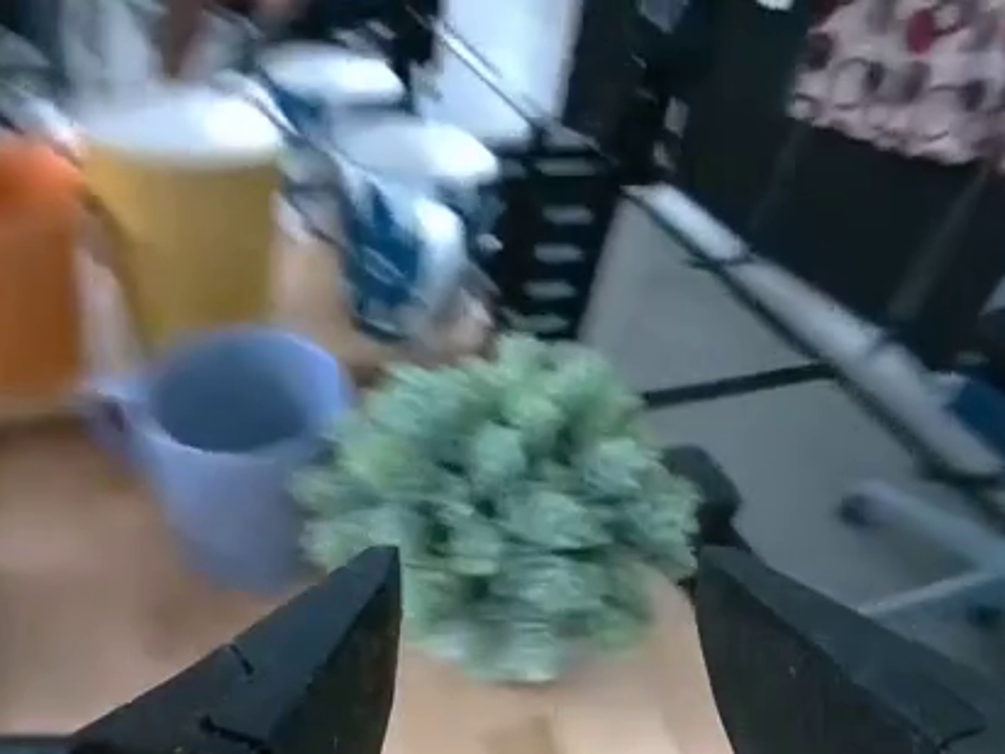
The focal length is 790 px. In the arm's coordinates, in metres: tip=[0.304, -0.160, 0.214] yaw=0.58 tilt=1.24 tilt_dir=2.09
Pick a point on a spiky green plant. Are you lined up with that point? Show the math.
Spiky green plant: at (508, 499)
Going straight down, the gripper lands: below the picture
Offset right in the picture ≈ 0.014 m
Offset up in the picture ≈ 0.132 m
Picture right, in the arm's axes = (cos(yaw), sin(yaw)) = (cos(0.58), sin(0.58)) = (0.836, 0.548)
Picture up, in the arm's axes = (-sin(yaw), cos(yaw)) = (-0.548, 0.836)
Move = offset right × picture right + offset up × picture up = 0.014 × (0.836, 0.548) + 0.132 × (-0.548, 0.836) = (-0.061, 0.118) m
Goal = tip + move = (0.304, -0.160) + (-0.061, 0.118) = (0.243, -0.042) m
Length of the move = √((-0.061)² + 0.118²) = 0.133 m
Lined up (within 0.02 m)? 0.133 ≥ 0.02, so no
